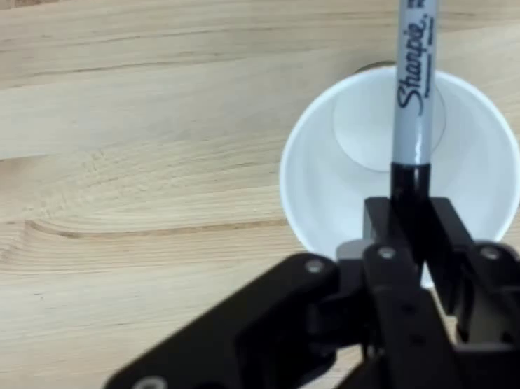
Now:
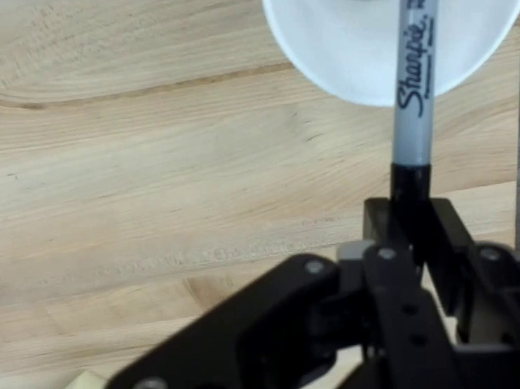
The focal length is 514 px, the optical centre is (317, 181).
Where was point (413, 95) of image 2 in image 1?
moved
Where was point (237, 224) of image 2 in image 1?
hidden
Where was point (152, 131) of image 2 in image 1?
[174, 267]
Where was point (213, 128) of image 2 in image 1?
[231, 270]
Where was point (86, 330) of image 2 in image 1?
out of view
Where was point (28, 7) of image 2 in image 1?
[82, 151]
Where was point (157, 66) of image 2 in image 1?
[187, 210]
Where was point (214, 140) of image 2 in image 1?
[231, 281]
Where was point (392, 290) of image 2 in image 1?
on the gripper
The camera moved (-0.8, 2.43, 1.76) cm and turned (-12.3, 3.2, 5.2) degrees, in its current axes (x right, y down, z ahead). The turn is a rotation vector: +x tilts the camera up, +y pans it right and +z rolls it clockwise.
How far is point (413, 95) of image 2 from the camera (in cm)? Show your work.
Match in image 1: it moved, so can't triangulate
Estimated depth ≈ 15.6 cm
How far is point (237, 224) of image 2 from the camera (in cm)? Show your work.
Match in image 1: hidden, so can't triangulate
Estimated depth ≈ 36.4 cm
